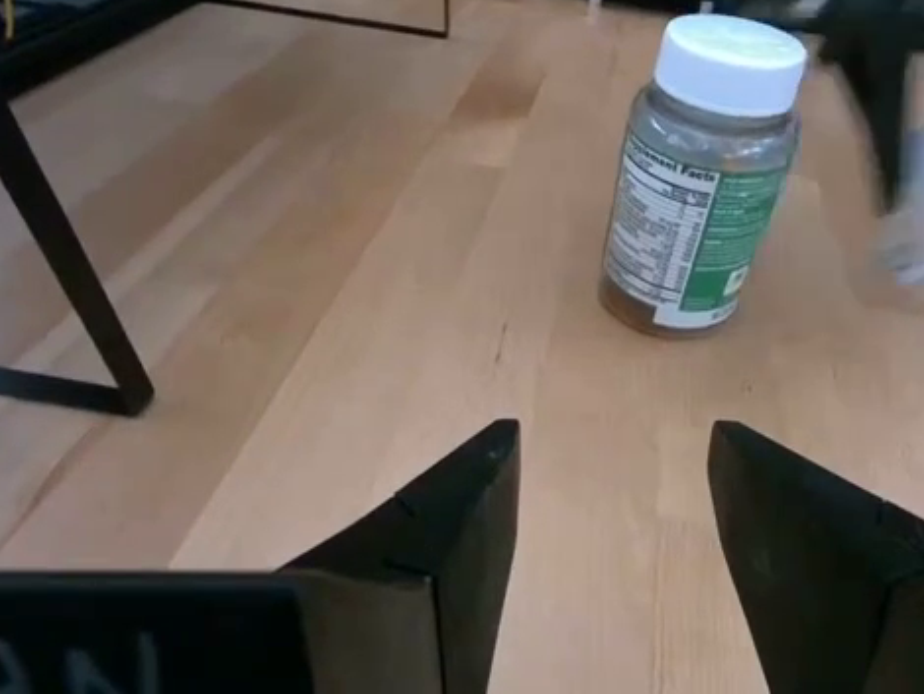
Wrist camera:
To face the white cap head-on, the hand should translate 4.5cm right and 7.2cm up.
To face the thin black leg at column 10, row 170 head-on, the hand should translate 14.3cm left and 4.4cm up.
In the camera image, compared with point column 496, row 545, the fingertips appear higher.
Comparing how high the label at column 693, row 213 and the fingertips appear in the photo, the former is higher.
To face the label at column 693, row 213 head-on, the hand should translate 3.9cm right and 2.3cm up.
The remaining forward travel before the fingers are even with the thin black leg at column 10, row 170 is 6.1cm.
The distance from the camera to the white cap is 20.1cm.
